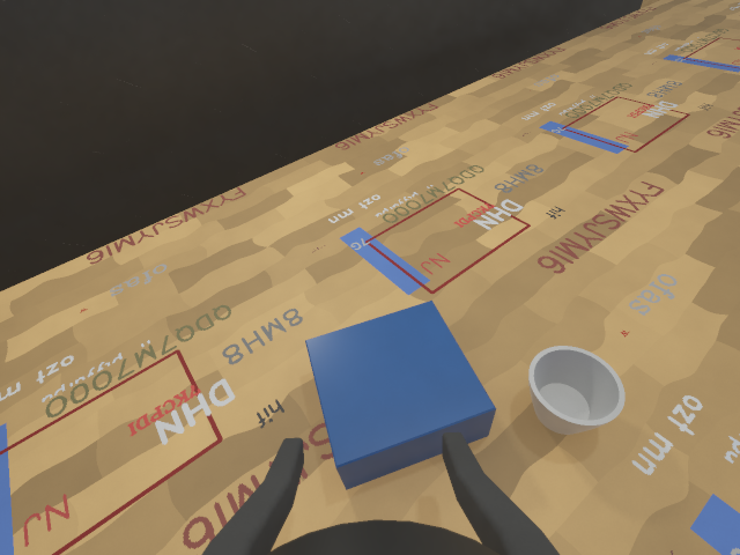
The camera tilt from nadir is 45 deg.
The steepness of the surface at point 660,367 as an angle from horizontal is 0 deg.
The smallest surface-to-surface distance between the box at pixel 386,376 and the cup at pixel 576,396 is 0.9 inches.
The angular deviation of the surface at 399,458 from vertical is 0 deg.
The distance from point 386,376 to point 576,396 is 4.5 inches.
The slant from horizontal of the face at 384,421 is 0 deg.
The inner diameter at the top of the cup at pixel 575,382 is 1.6 inches.
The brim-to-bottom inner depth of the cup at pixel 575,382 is 1.0 inches.
